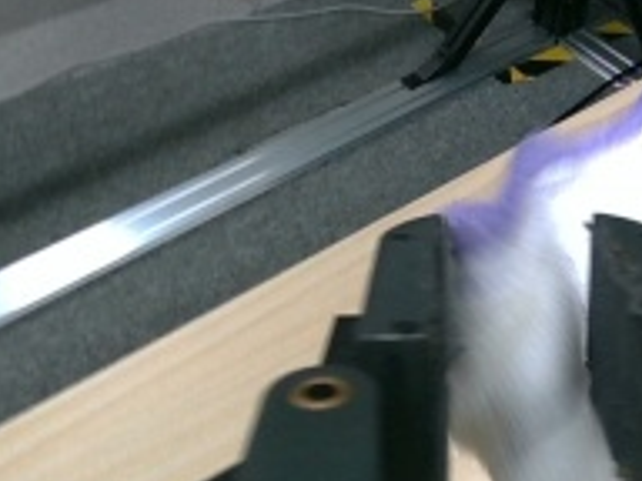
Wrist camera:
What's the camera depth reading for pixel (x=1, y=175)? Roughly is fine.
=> 1.3 m
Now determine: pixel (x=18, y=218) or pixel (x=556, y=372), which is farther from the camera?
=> pixel (x=18, y=218)
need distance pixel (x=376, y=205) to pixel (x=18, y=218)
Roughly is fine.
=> 0.6 m
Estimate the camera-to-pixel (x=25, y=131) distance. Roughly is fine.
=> 1.4 m
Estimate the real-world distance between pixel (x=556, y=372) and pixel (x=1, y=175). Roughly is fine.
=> 1.3 m
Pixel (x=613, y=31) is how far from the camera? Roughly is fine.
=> 1.4 m
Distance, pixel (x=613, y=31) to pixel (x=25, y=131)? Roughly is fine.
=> 1.1 m
